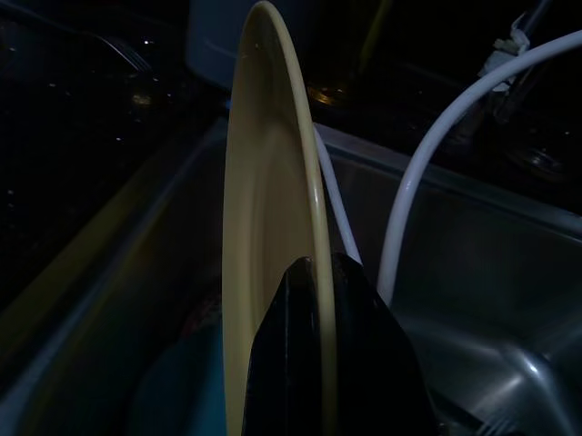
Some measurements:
- Has pixel (136, 392) got more than 0.1 metres of space between it and the camera? Answer yes or no.
- Yes.
- In the actual world, pixel (326, 113) is how far from pixel (70, 336)?
- 0.292 metres.
- What depth does the camera see pixel (91, 331) at?
- 0.184 metres.
